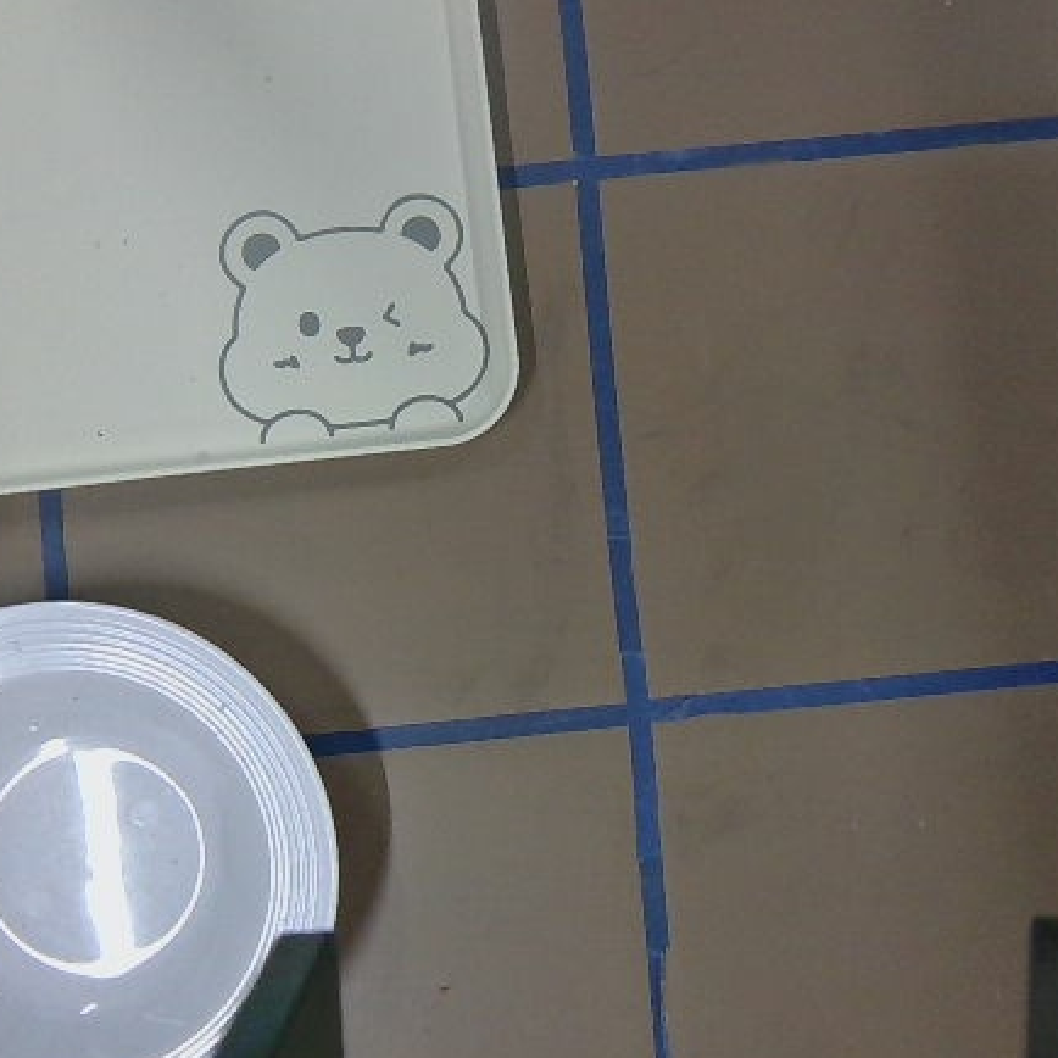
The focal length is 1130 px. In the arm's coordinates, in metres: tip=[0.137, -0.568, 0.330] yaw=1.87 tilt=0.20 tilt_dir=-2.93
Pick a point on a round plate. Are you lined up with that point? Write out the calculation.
Round plate: at (69, 822)
Where the gripper would land: (613, 744)
Offset right in the image: about -0.232 m
Offset up in the image: about -0.026 m
Image right, in the arm's axes = (cos(yaw), sin(yaw)) = (cos(1.87), sin(1.87)) = (-0.295, 0.956)
Image up, in the arm's axes = (-sin(yaw), cos(yaw)) = (-0.956, -0.295)
Move = offset right * image right + offset up * image up = -0.232 * (-0.295, 0.956) + (-0.026) * (-0.956, -0.295) = (0.093, -0.214) m
Target = tip + move = (0.137, -0.568) + (0.093, -0.214) = (0.230, -0.782) m
Distance to move = sqrt(0.093^2 + (-0.214)^2) = 0.233 m
Lined up (within 0.02 m)? 0.233 >= 0.02, so no
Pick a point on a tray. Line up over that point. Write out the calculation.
Tray: at (157, 213)
Where the gripper would land: (613, 744)
Offset right in the image: about -0.192 m
Offset up in the image: about 0.234 m
Image right, in the arm's axes = (cos(yaw), sin(yaw)) = (cos(1.87), sin(1.87)) = (-0.295, 0.956)
Image up, in the arm's axes = (-sin(yaw), cos(yaw)) = (-0.956, -0.295)
Move = offset right * image right + offset up * image up = -0.192 * (-0.295, 0.956) + 0.234 * (-0.956, -0.295) = (-0.167, -0.253) m
Target = tip + move = (0.137, -0.568) + (-0.167, -0.253) = (-0.030, -0.821) m
Distance to move = sqrt((-0.167)^2 + (-0.253)^2) = 0.303 m
Lined up already (within 0.02 m)? 0.303 >= 0.02, so no
